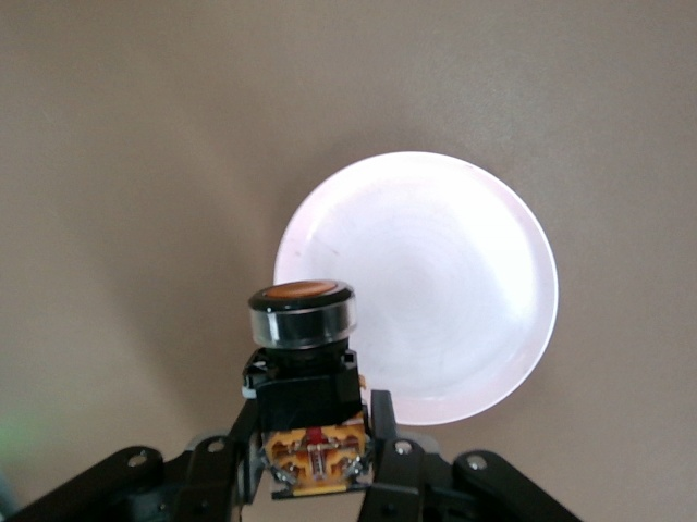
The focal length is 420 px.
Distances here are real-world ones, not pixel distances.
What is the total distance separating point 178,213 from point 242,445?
0.805ft

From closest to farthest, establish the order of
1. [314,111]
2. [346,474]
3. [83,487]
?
[83,487], [346,474], [314,111]

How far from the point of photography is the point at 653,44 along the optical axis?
237mm

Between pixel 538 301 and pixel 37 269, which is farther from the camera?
pixel 37 269

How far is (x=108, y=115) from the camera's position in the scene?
12.79 inches

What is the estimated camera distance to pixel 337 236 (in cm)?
29.2

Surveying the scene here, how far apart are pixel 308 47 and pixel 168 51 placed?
10.8 centimetres

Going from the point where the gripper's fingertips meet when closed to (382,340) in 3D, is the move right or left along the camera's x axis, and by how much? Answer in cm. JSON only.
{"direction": "right", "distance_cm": 3.3}

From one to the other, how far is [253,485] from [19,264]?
366 millimetres

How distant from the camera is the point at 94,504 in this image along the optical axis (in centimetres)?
9.4

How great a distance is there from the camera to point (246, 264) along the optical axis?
0.32 m

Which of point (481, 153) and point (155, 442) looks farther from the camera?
point (155, 442)

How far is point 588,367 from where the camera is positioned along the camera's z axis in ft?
0.90

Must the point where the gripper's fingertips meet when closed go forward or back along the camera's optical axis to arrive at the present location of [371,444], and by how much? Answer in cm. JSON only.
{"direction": "back", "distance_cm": 3.1}

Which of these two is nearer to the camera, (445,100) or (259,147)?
(445,100)

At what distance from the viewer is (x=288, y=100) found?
0.953 ft

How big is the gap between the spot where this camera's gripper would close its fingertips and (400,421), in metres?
0.14

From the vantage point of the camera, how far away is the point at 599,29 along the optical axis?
24.1 centimetres

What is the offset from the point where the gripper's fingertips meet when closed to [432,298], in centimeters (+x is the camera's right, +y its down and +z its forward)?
(6.6, -3.6, 12.1)

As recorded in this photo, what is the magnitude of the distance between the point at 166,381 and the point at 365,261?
20.4 centimetres

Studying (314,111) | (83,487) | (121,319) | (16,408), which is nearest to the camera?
(83,487)

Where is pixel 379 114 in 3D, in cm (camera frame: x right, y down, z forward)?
(1.9, -9.8, 27.8)

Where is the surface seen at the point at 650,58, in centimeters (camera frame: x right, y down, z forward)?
(17.1, -11.7, 23.8)

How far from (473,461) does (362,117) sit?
22.9 cm

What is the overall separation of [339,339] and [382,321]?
0.553 ft

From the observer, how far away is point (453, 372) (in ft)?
0.94

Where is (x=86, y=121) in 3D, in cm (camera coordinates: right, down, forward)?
(-20.9, -11.2, 33.0)
